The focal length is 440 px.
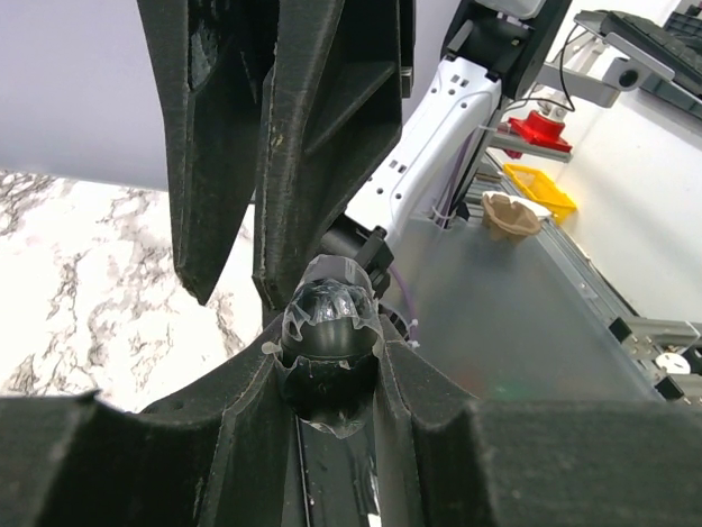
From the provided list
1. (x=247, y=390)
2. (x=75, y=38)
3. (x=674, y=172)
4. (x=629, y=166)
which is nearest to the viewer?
(x=247, y=390)

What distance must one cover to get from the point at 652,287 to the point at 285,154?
257.7 cm

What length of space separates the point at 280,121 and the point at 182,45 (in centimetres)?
3.2

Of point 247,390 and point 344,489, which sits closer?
point 247,390

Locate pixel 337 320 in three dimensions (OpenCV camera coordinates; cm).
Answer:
(-0.3, 1.3, 10.1)

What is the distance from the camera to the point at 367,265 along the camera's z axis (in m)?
0.391

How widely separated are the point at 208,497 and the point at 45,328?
17.44 inches

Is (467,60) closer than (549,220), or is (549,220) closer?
(467,60)

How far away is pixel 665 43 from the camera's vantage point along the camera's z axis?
0.475 m

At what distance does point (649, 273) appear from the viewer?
7.173 ft

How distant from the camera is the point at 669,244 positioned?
2102 mm

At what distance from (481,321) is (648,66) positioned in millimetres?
350

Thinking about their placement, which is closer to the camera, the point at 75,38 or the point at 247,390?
the point at 247,390

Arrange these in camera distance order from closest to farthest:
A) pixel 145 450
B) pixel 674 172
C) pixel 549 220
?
pixel 145 450, pixel 549 220, pixel 674 172

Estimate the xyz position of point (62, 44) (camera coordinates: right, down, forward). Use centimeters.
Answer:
(-35.1, -26.6, 53.4)

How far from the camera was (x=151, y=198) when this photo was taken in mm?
612

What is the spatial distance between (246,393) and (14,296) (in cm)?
46.6

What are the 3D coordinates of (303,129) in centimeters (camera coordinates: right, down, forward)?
(-1.1, -3.0, 10.0)

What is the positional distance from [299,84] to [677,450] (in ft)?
0.303

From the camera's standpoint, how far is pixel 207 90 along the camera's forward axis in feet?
0.369

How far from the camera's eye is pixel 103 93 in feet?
1.894

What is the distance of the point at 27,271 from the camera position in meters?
0.456

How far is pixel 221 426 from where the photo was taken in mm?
64
